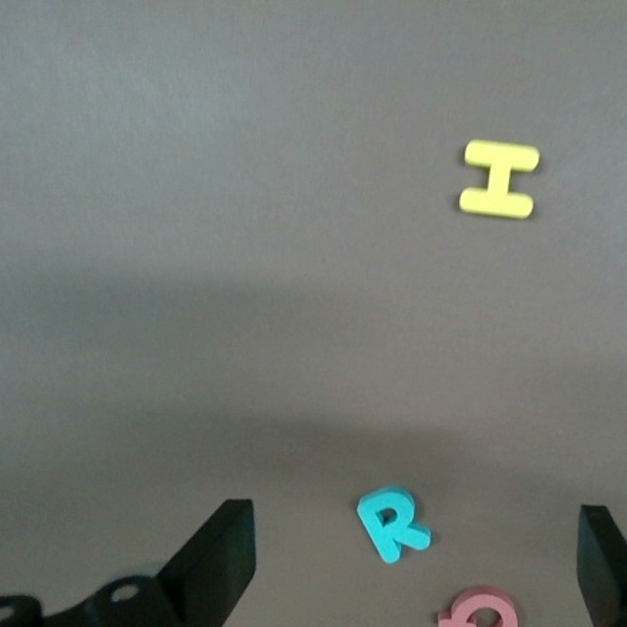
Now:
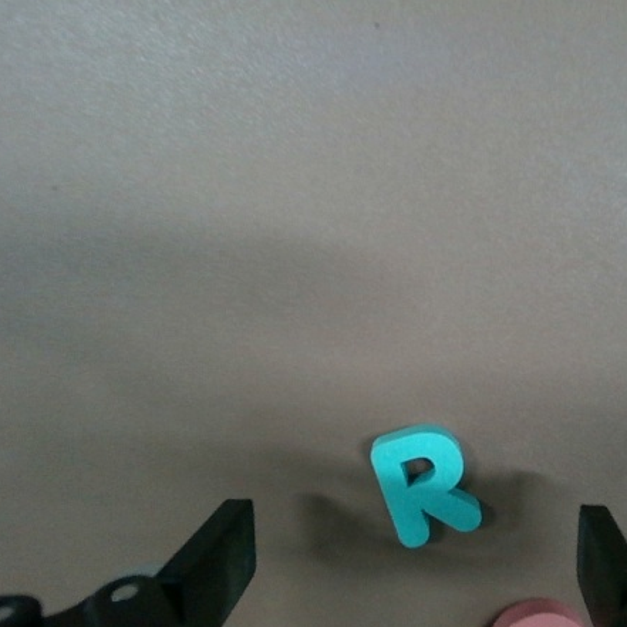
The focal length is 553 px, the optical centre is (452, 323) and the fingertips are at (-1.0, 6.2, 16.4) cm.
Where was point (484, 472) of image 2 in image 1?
[428, 510]
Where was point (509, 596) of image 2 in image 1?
[458, 586]
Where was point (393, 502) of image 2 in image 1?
[375, 536]
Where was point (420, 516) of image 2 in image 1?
[393, 543]
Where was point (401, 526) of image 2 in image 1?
[382, 551]
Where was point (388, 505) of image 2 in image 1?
[372, 538]
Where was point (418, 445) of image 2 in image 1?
[386, 501]
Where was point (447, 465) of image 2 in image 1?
[404, 511]
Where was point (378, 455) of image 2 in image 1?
[362, 509]
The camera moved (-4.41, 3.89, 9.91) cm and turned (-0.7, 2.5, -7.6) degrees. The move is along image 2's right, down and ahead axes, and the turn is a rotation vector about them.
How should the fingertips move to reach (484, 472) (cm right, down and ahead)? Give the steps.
Match in image 1: (428, 510)
Lens distortion: small
With the camera's turn undone = (428, 510) rotated by (0.7, -2.5, 7.6) degrees = (380, 497)
Shift in x = 380 - 484 = -104 px
Pixels from centre = 380 - 452 = -72 px
Depth = (focal length · move right - pixels from centre · move ahead) / shift = (553 · (-4.41) - (-72) · 9.91) / (-104) = (-2438.73 - (-713.52)) / (-104) = -1725.21 / (-104) = 16.6 cm
Right of the camera = (x - centre x) · depth / focal length = (484 - 452) · 16.6 / 553 = 1.0 cm
Down from the camera = (y - centre y) · depth / focal length = (472 - 323) · 16.6 / 553 = 4.5 cm
From the fingertips = (right, down, depth) - fingertips = (1.0, 4.5, 16.6) - (-1.0, 6.2, 16.4) = (2.0, -1.7, 0.2) cm
Is that point where the fingertips would close? maybe
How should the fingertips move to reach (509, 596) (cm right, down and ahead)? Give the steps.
Match in image 1: (458, 586)
Lens distortion: small
With the camera's turn undone = (458, 586) rotated by (0.7, -2.5, 7.6) degrees = (400, 575)
Shift in x = 400 - 509 = -109 px
Pixels from centre = 400 - 452 = -52 px
Depth = (focal length · move right - pixels from centre · move ahead) / shift = (553 · (-4.41) - (-52) · 9.91) / (-109) = (-2438.73 - (-515.32)) / (-109) = -1923.41 / (-109) = 17.6 cm
Right of the camera = (x - centre x) · depth / focal length = (509 - 452) · 17.6 / 553 = 1.8 cm
Down from the camera = (y - centre y) · depth / focal length = (596 - 323) · 17.6 / 553 = 8.7 cm
From the fingertips = (right, down, depth) - fingertips = (1.8, 8.7, 17.6) - (-1.0, 6.2, 16.4) = (2.8, 2.5, 1.2) cm
Is that point where the fingertips would close? no
